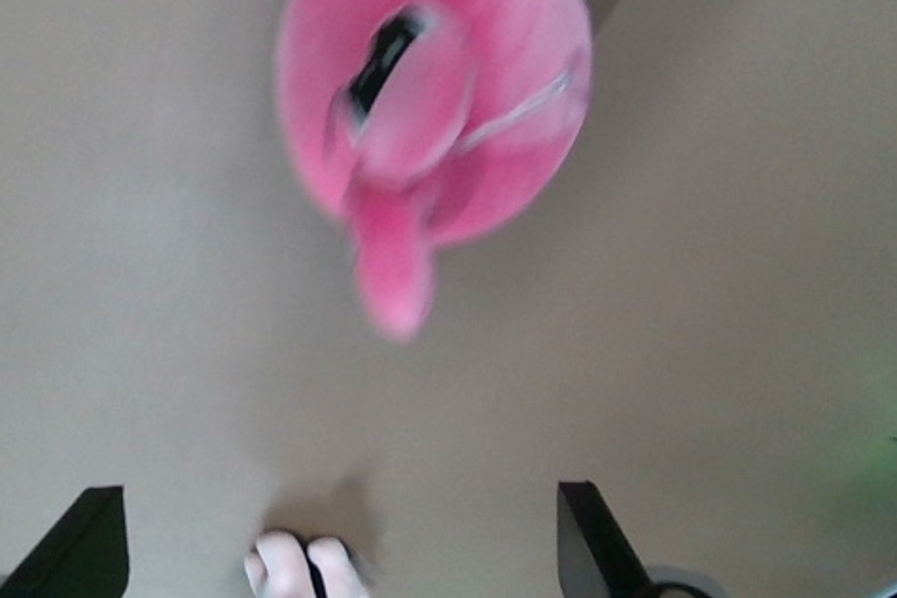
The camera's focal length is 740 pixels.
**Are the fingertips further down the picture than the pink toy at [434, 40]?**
yes

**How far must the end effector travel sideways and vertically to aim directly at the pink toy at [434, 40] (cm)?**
right by 2.7 centimetres, up by 11.4 centimetres

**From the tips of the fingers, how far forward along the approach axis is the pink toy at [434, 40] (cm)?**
10.5 centimetres

